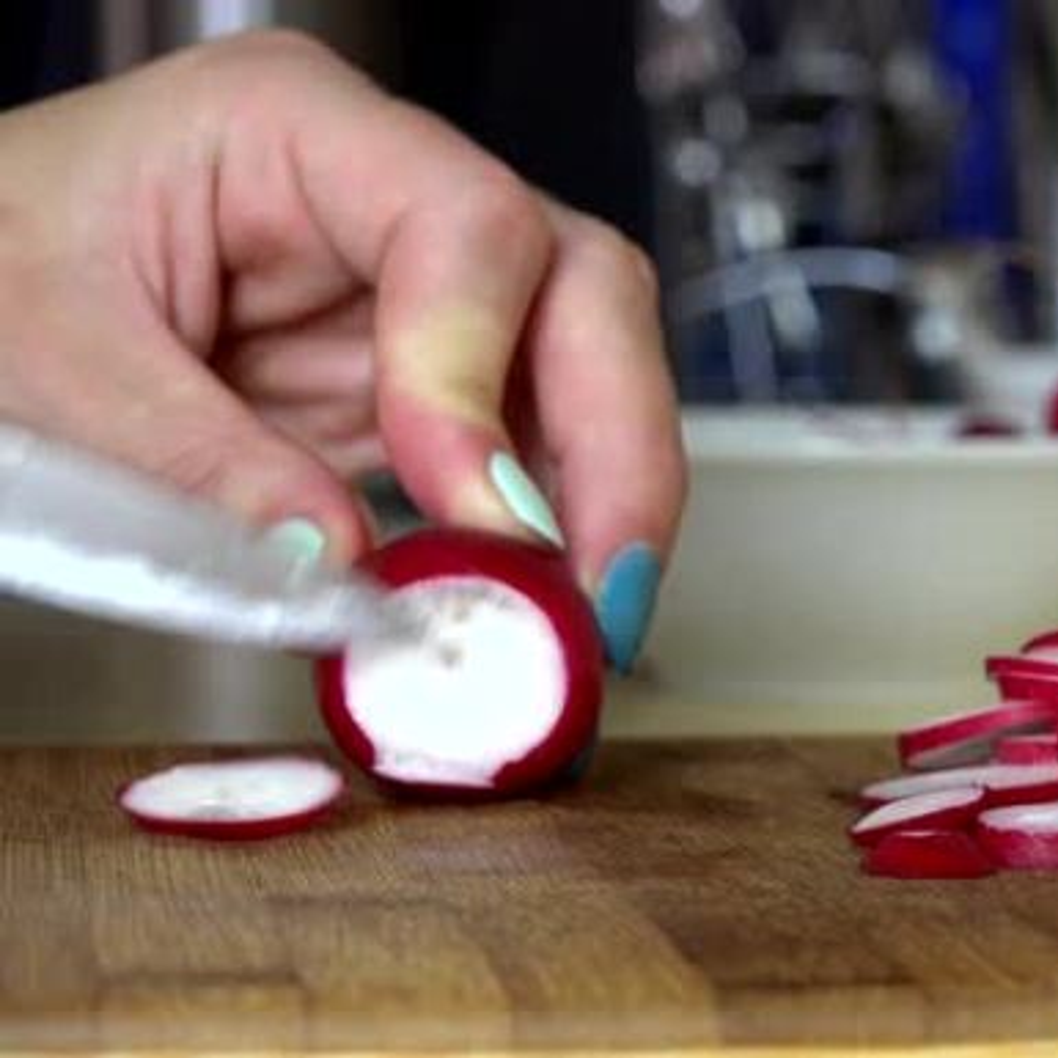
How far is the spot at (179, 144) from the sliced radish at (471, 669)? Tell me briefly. Around 12.3 centimeters.
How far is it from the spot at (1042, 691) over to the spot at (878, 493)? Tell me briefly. About 11.1 centimeters, straight-line.
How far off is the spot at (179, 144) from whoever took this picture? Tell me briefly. Somewhere near 70.9 centimeters.
